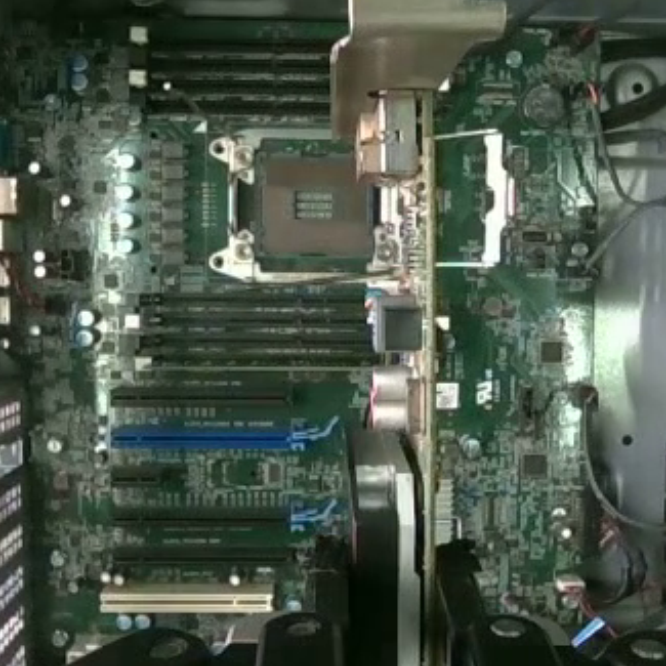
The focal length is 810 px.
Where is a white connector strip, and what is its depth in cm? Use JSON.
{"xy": [187, 601], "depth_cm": 40.1}
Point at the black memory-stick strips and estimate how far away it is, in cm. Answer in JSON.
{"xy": [246, 328], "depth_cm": 40.5}
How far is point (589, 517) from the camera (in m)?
0.419
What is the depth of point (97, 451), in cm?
40.7
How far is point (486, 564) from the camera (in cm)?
41.8
